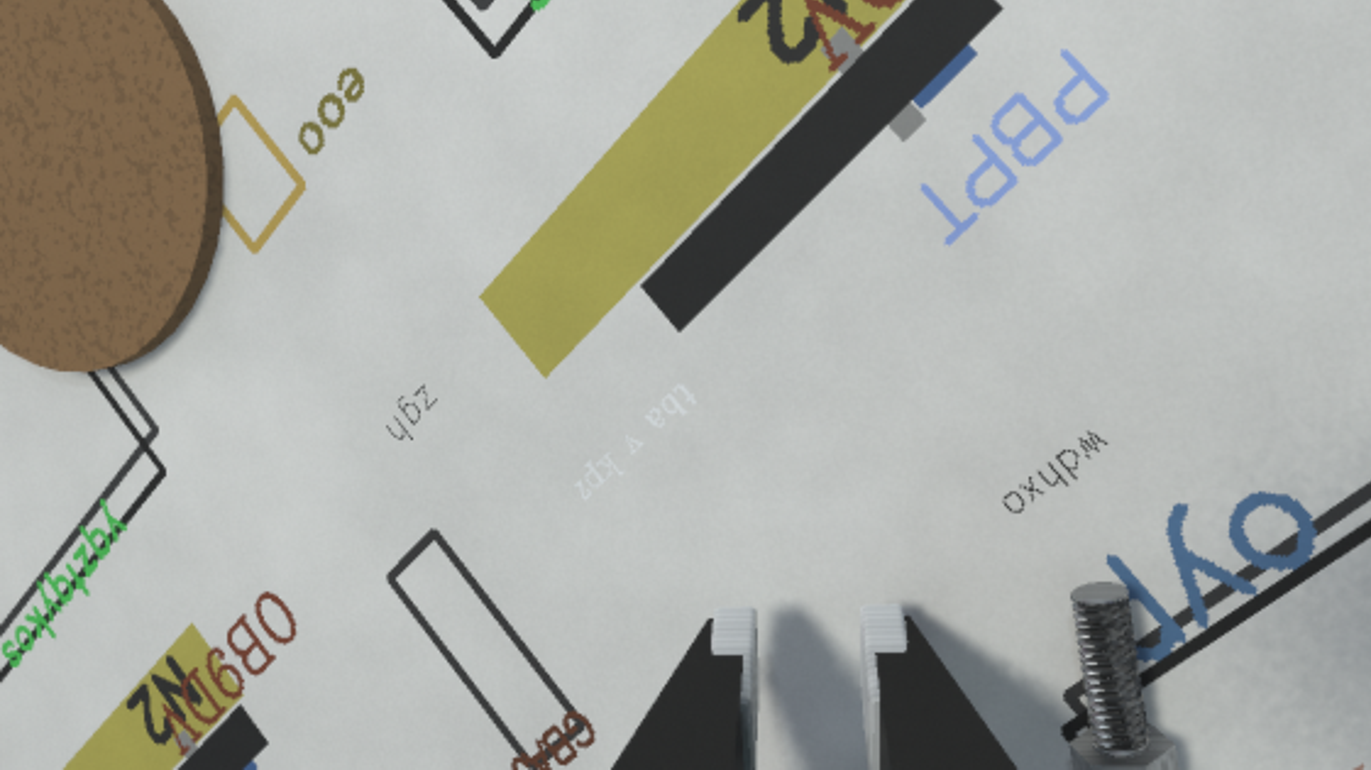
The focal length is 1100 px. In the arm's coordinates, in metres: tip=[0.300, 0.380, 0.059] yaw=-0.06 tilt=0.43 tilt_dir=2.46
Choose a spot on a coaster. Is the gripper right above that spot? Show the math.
Coaster: pixel (98, 160)
Spot straight below the gripper: (828, 622)
Offset right in the image: about -0.146 m
Offset up in the image: about 0.077 m
Image right, in the arm's axes = (cos(yaw), sin(yaw)) = (cos(-0.06), sin(-0.06)) = (0.998, -0.060)
Image up, in the arm's axes = (-sin(yaw), cos(yaw)) = (0.060, 0.998)
Move = offset right * image right + offset up * image up = -0.146 * (0.998, -0.060) + 0.077 * (0.060, 0.998) = (-0.141, 0.086) m
Target = tip + move = (0.300, 0.380) + (-0.141, 0.086) = (0.159, 0.466) m
Length of the move = sqrt((-0.141)^2 + 0.086^2) = 0.165 m
Lined up (within 0.02 m)? 0.165 >= 0.02, so no
